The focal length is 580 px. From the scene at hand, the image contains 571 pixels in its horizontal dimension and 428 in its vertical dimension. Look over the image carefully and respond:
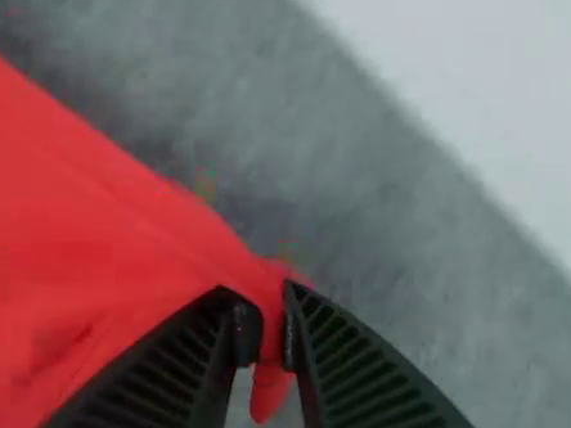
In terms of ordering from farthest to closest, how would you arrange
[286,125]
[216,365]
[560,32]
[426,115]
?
[426,115] → [286,125] → [560,32] → [216,365]

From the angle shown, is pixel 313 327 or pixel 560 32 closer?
pixel 313 327

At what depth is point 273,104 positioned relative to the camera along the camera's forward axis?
260 mm

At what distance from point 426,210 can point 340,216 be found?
0.173 feet

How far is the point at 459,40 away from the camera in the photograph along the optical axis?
9.90 inches

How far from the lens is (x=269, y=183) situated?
0.833 ft

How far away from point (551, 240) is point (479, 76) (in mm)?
120

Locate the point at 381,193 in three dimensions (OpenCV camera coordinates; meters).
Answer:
(0.047, -0.010, 0.281)

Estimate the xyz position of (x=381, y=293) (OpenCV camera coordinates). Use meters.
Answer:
(0.045, 0.038, 0.274)

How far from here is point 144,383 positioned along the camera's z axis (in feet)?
0.30

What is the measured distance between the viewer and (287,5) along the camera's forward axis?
0.883 ft

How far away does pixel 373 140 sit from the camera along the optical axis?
283 mm

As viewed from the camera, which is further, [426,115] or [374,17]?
[426,115]

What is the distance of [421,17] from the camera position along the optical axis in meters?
0.25

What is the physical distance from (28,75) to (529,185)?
0.24m

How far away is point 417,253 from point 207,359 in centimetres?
19.9

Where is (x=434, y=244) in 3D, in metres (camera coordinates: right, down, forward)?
(0.076, 0.016, 0.293)

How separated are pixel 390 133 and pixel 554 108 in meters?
0.08

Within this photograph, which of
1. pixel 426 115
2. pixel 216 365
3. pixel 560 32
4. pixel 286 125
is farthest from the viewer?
pixel 426 115

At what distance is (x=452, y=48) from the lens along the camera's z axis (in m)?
0.26

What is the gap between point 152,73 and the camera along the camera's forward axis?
0.24 m

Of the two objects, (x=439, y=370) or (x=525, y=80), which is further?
(x=439, y=370)

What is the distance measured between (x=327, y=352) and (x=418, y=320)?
18.8 cm
